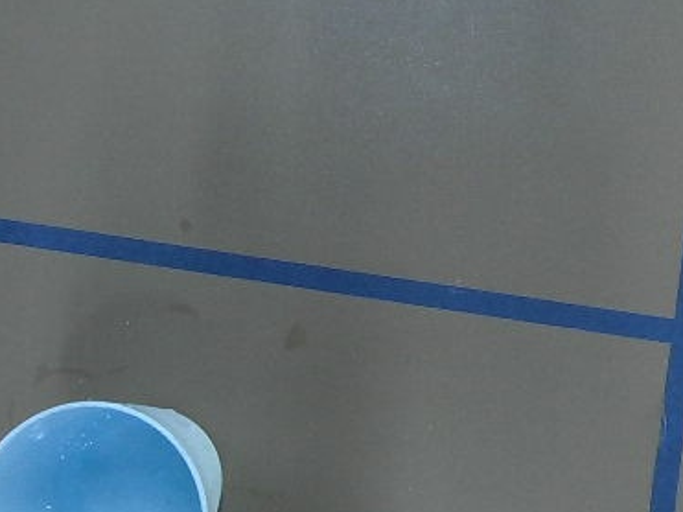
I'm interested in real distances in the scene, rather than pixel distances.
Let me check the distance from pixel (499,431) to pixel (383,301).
7.0 centimetres
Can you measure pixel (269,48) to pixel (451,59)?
7.6 centimetres
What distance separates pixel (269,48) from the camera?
35.7 centimetres
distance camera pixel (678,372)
34.1 centimetres
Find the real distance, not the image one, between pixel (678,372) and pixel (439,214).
11.5 centimetres
